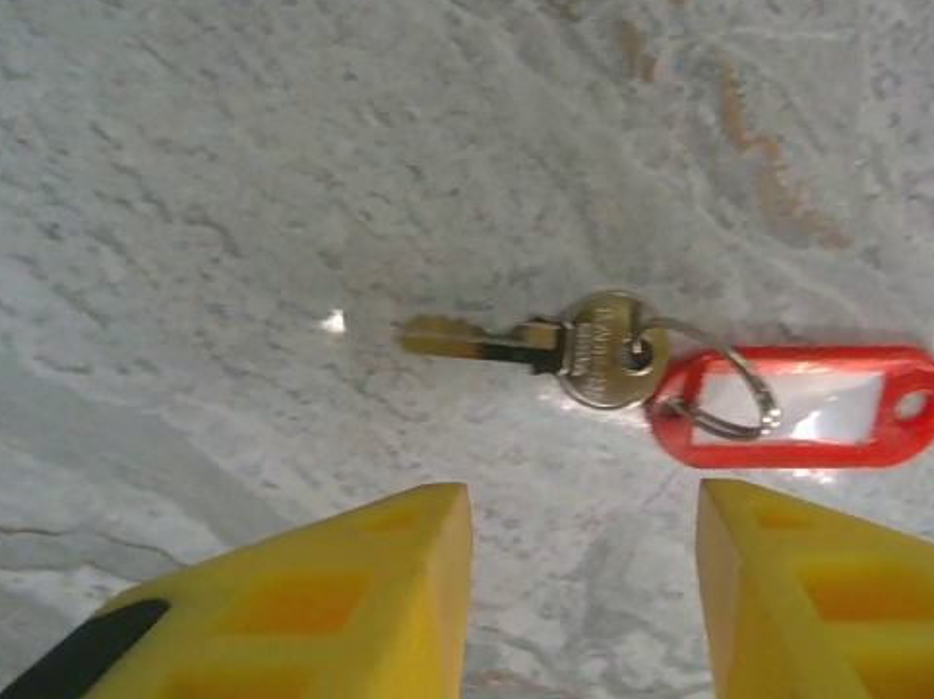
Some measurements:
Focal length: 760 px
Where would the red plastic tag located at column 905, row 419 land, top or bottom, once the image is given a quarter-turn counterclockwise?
Top
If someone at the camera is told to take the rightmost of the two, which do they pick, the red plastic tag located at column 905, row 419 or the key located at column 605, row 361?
The red plastic tag
